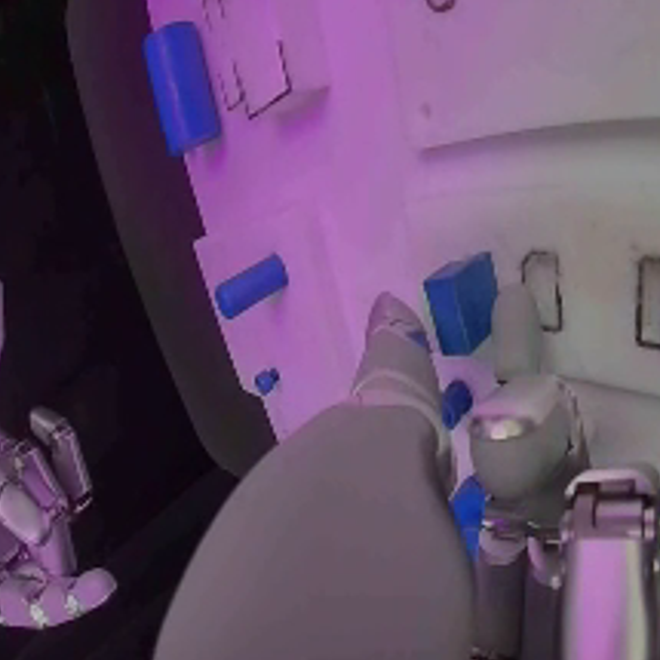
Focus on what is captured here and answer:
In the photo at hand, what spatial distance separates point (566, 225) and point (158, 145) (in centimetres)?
36.0

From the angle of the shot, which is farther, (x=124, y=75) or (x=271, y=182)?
(x=124, y=75)

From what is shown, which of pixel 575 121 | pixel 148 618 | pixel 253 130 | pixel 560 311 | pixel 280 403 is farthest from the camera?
pixel 148 618

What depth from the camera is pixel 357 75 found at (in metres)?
0.167

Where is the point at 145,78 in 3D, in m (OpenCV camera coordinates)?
(-0.168, -0.178, 0.350)

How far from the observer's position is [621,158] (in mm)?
98

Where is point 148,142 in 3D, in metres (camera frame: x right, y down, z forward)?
(-0.176, -0.144, 0.389)

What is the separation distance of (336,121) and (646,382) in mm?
151

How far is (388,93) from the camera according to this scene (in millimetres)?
159

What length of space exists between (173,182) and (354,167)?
0.792 feet

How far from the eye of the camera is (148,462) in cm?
96.8

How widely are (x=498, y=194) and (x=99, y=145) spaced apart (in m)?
0.576

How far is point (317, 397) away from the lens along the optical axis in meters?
0.272

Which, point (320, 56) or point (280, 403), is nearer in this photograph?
point (320, 56)

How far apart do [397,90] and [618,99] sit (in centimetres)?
8.4

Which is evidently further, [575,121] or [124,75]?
[124,75]

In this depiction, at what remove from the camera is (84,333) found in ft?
2.604

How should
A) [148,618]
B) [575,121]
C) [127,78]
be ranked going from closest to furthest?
[575,121] → [127,78] → [148,618]

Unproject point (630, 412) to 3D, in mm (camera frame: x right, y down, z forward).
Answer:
(101, 20, 118)

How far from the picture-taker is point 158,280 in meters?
0.521

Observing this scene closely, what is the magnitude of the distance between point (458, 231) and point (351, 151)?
6.1 centimetres

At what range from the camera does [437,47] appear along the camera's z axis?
0.129 metres

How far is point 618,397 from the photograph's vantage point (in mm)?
120
